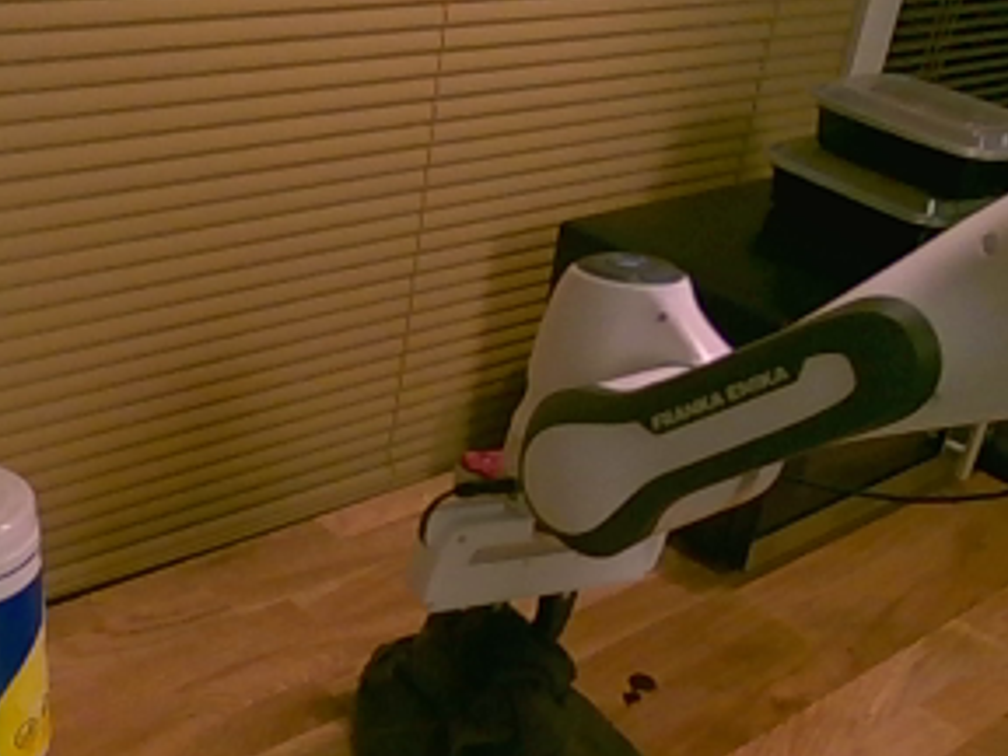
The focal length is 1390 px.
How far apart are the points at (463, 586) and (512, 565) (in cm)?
3.9
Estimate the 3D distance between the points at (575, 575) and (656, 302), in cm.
23.5
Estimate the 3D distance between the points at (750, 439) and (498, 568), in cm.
28.9
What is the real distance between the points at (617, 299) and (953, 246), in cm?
22.9
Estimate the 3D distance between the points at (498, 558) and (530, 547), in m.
0.026
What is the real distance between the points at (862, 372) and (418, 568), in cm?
38.0
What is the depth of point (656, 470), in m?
0.757
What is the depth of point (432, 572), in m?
0.962
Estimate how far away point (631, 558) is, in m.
1.027
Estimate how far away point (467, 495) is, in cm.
93.7
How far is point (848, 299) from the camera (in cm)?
68.0
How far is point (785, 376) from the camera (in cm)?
69.2
